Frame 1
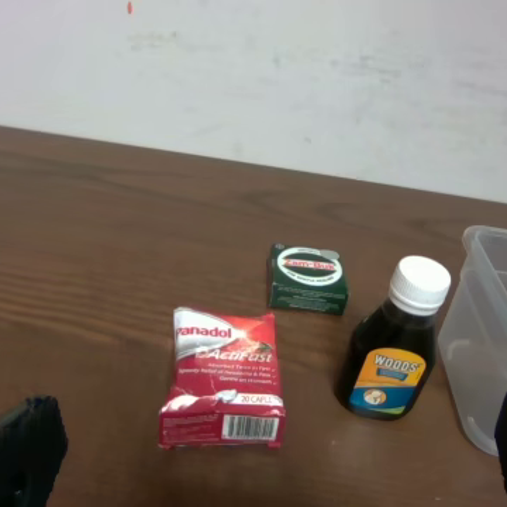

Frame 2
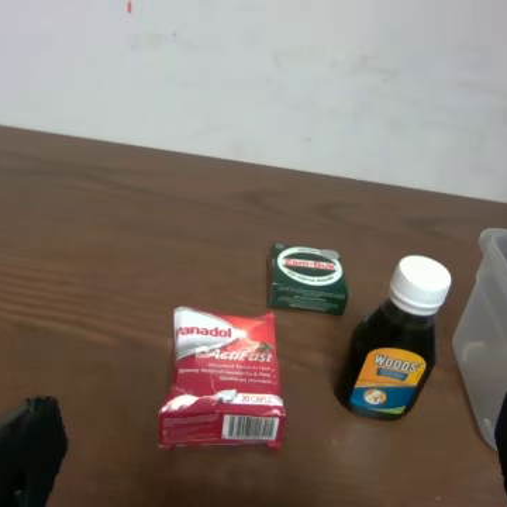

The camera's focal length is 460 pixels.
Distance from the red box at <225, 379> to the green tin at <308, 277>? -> About 13.7 centimeters.
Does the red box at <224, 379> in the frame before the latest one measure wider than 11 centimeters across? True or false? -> false
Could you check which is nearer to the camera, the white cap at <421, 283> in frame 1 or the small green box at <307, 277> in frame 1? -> Looks like the white cap.
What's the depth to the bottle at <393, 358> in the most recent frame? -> Roughly 26.4 centimeters.
